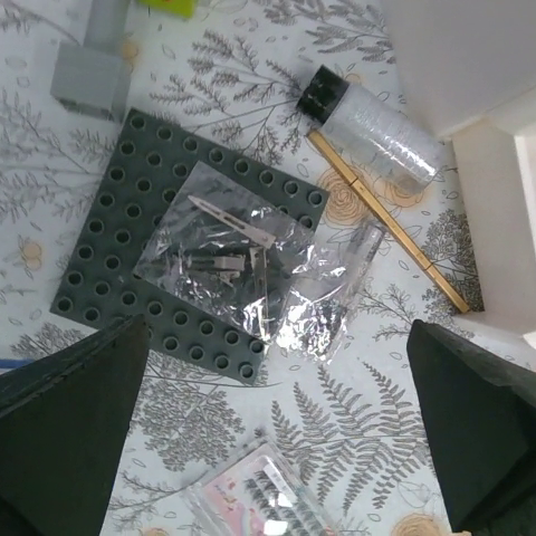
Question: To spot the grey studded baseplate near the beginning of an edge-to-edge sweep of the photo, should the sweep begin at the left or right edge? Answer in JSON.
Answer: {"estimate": "left"}

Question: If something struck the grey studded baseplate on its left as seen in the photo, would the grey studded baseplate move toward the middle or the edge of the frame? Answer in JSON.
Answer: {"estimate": "the middle"}

